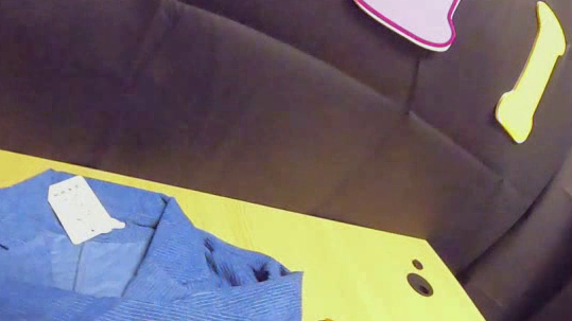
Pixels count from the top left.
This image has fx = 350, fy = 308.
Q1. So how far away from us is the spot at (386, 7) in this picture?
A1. 32.5 centimetres

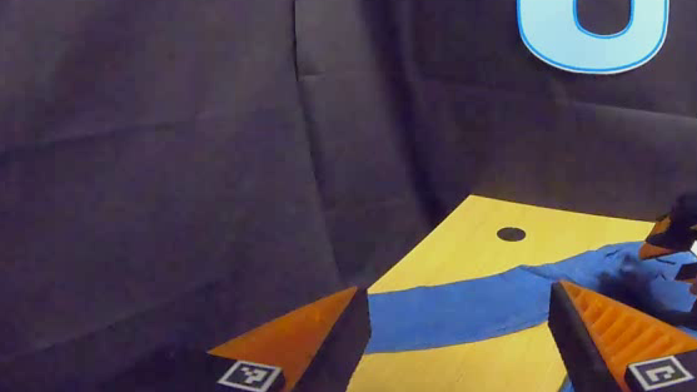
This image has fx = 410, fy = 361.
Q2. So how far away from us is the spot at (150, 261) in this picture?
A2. 70.9 centimetres

